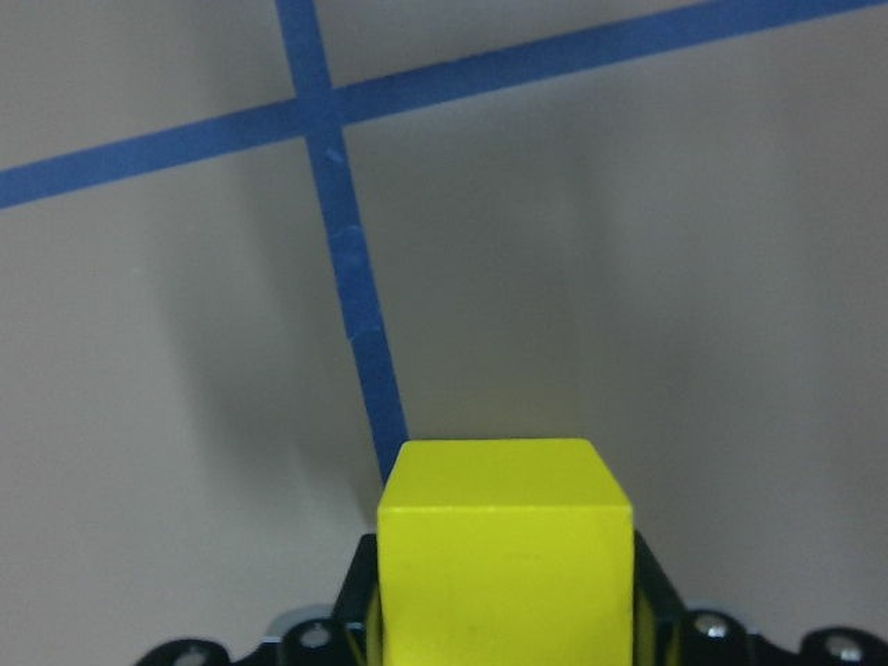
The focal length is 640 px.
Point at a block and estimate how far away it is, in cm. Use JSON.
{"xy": [507, 533], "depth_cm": 13.1}
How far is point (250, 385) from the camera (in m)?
0.176
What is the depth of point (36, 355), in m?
0.178
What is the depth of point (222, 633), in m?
0.184
